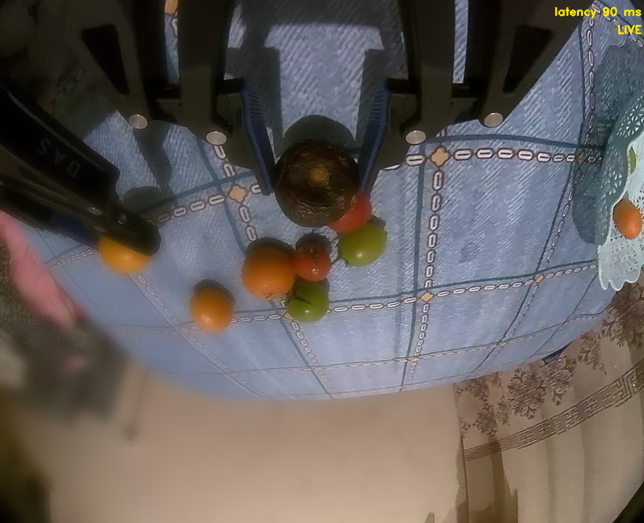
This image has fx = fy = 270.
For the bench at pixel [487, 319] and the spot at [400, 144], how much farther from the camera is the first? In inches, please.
6.5 inches.
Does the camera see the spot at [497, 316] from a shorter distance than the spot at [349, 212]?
No.
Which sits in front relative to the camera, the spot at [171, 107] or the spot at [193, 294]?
The spot at [171, 107].
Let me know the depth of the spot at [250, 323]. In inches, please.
10.0 inches.
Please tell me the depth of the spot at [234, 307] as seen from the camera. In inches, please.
9.4 inches.
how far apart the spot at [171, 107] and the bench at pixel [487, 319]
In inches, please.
12.3 inches.
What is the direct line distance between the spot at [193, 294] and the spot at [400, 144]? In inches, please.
8.4 inches.
